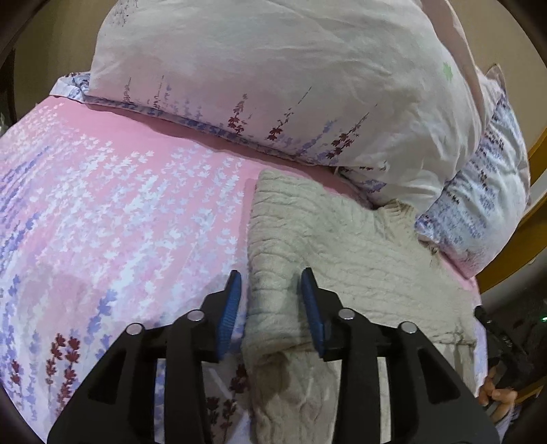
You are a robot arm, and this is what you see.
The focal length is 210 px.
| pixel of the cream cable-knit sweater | not found |
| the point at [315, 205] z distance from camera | 15.9 centimetres |
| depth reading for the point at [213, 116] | 16.7 centimetres |
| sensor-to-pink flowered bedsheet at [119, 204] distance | 11.7 centimetres |
